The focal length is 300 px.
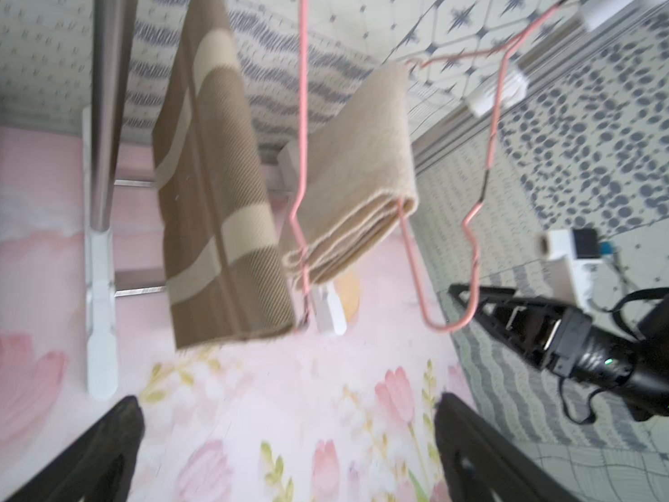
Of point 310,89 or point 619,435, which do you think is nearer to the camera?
point 310,89

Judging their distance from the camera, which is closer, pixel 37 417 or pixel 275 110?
pixel 37 417

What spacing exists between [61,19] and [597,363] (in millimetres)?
671

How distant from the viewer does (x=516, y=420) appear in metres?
0.800

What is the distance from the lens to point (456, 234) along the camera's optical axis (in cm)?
88.9

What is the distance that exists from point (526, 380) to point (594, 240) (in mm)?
525

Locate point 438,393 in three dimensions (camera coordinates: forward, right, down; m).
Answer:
(0.730, 0.224, 0.295)

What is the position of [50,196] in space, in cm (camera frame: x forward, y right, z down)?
(36.7, -39.7, -7.0)

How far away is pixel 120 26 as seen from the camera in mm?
159

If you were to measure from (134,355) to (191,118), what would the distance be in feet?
1.031

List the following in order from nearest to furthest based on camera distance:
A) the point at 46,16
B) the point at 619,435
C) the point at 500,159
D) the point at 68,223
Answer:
the point at 46,16 < the point at 68,223 < the point at 619,435 < the point at 500,159

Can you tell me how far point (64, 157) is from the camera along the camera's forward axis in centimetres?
39.4

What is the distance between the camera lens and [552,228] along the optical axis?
0.735m

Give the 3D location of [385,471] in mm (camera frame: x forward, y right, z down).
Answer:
(568, 85, 364)

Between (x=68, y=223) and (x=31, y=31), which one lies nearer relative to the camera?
(x=31, y=31)

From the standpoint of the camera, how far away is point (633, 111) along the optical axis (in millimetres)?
640

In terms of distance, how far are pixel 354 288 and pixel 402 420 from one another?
0.254m

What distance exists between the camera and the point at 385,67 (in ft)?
1.435

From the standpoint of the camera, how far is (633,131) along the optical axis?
0.641 meters

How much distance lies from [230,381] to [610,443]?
2.425 feet

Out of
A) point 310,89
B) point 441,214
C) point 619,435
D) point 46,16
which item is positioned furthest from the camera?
point 441,214

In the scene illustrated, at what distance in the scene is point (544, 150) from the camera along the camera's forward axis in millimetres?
740

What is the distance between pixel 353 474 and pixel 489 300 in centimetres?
34.5
